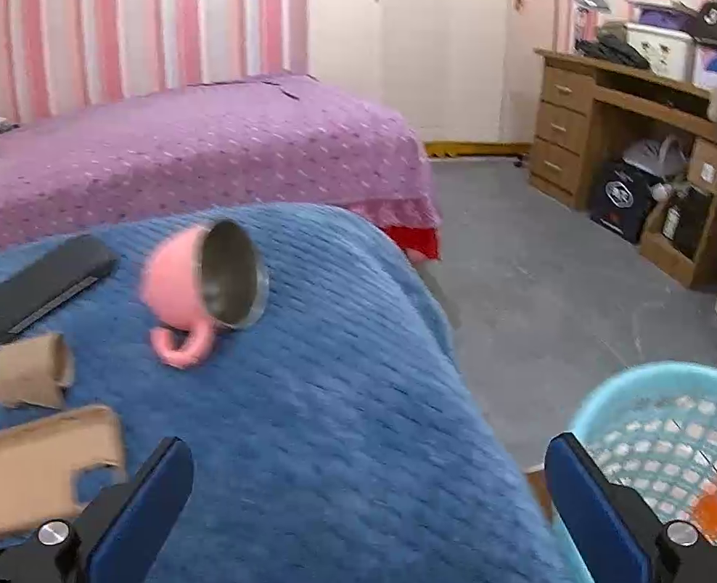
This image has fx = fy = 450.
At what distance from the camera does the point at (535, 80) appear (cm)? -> 247.1 centimeters
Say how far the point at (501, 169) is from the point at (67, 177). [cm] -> 221.9 centimeters
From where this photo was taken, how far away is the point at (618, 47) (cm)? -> 157.1 centimeters
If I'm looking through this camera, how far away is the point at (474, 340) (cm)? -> 111.5 centimeters
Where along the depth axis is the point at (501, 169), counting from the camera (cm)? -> 243.6 centimeters
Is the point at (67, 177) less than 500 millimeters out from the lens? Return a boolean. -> false
